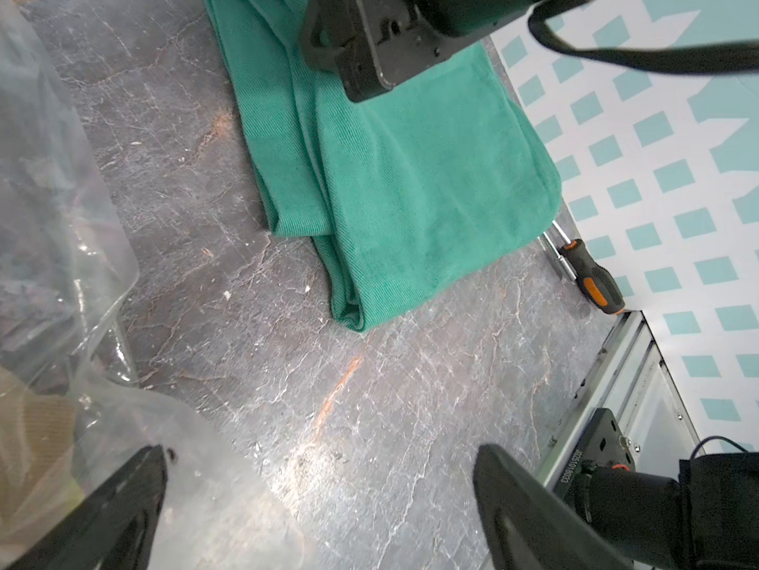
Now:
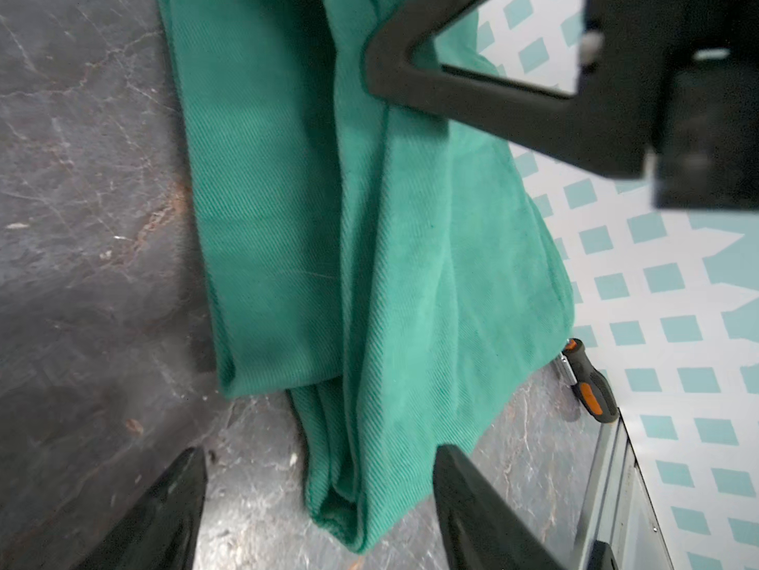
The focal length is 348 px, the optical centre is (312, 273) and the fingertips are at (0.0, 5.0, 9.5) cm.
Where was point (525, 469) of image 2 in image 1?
[516, 337]
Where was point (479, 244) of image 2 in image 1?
[455, 146]
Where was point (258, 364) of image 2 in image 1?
[293, 217]
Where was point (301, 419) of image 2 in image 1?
[323, 261]
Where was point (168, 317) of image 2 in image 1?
[220, 196]
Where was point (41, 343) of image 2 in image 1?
[155, 204]
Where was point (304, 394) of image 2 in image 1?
[324, 244]
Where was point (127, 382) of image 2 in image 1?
[201, 229]
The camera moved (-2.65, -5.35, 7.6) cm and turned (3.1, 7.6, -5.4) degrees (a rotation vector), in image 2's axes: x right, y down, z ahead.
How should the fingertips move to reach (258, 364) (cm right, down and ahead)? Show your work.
Same point in image 1: (293, 217)
Lens distortion: small, but non-square pixels can throw off triangulation
Depth by eye ≈ 12.9 cm
Right of the camera ≈ -2.0 cm
Down from the camera ≈ 3.1 cm
Offset = (right, down, depth) - fingertips = (-2.0, 3.1, 12.9) - (0.0, 5.0, 9.5) = (-2.0, -1.9, 3.4) cm
Would the fingertips close on that exact spot? no
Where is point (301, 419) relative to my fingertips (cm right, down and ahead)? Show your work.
Same point in image 1: (323, 261)
Lens distortion: small
Without the rotation = (323, 261) rotated by (-3.1, -7.6, 5.4) degrees = (277, 279)
Shift in y = 279 - 419 = -140 px
Pixels from centre = 279 - 273 = 6 px
Depth = (focal length * move down - pixels from centre * move ahead) / shift = (348 * (-5.35) - 6 * 7.6) / (-140) = (-1861.8 - 45.6) / (-140) = -1907.4 / (-140) = 13.6 cm
Right of the camera ≈ -0.4 cm
Down from the camera ≈ 5.3 cm
Offset = (right, down, depth) - fingertips = (-0.4, 5.3, 13.6) - (0.0, 5.0, 9.5) = (-0.4, 0.3, 4.1) cm
Would the fingertips close on that exact spot? no
